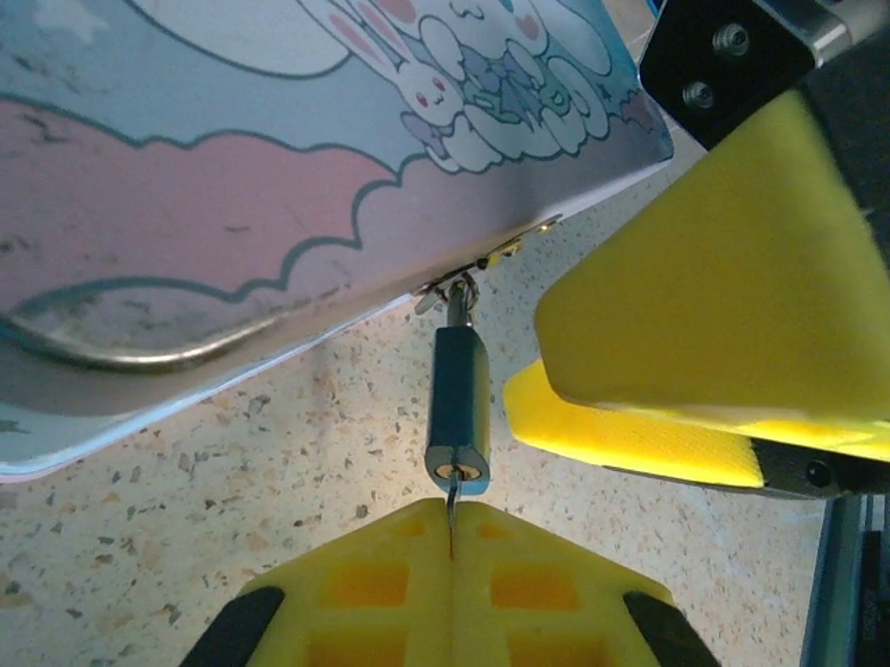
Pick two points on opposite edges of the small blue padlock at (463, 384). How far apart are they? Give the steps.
True size ≈ 1.1 cm
Endpoints: (431, 384), (490, 384)
Size in pixels = 490 - 431 = 59 px
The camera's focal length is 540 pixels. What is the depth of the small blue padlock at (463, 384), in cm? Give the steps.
Distance = focal length * true size / size in pixels = 540 * 1.1 / 59 = 10.1 cm
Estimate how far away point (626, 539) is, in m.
0.203
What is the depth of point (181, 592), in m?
0.103
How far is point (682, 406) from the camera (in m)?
0.061
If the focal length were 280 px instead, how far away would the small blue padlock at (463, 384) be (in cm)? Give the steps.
Distance = focal length * true size / size in pixels = 280 * 1.1 / 59 = 5.2 cm
